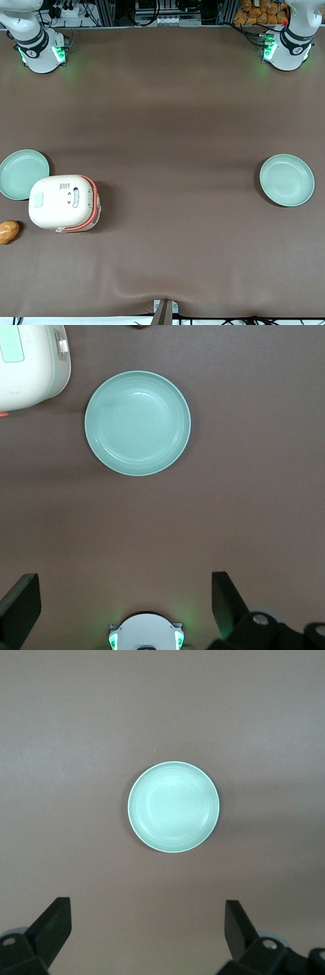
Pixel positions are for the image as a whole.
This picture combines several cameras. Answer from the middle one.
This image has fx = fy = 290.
Q1. gripper to the small latch-like button at (61, 346): go left or go right? Return JSON.
A1. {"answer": "left"}

Q2. Please tell me how far I should go up or down in the tool frame to center on the small latch-like button at (61, 346). Report lengths in mm. Return JSON. Count down as positive.
A2. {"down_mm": -199}

